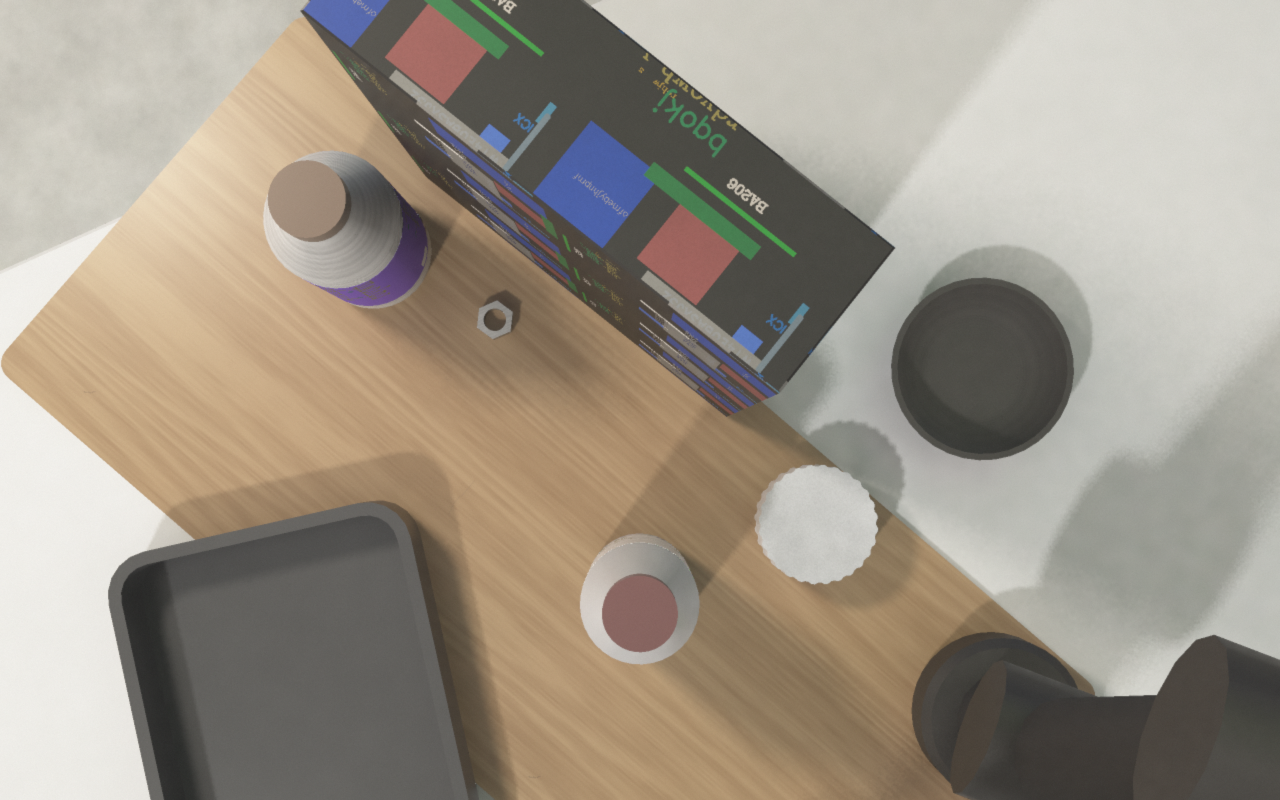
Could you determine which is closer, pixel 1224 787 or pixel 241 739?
pixel 1224 787

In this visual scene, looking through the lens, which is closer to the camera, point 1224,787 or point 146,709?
point 1224,787

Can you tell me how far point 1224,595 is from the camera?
32.06 inches

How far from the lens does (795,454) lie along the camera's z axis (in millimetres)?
813

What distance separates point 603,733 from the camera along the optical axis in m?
0.81

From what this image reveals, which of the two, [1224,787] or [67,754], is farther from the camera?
[67,754]

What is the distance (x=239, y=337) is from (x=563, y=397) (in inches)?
6.23

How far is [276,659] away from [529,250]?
0.765ft

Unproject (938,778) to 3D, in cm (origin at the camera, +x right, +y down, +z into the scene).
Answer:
(14.2, 18.0, 80.8)

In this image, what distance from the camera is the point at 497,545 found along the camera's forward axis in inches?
31.96

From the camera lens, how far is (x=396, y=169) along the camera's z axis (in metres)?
0.82

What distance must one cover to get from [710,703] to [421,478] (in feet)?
0.57

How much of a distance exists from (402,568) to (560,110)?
1.161 ft

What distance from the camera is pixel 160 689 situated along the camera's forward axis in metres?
0.80

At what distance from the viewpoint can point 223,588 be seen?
80.8 cm

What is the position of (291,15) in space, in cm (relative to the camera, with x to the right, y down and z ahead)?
(-33.5, -36.9, 162.9)

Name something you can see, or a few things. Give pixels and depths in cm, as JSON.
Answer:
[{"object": "box", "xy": [613, 180], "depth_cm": 50.9}, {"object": "bowl", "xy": [982, 368], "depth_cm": 81.4}]

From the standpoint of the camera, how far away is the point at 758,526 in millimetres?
796
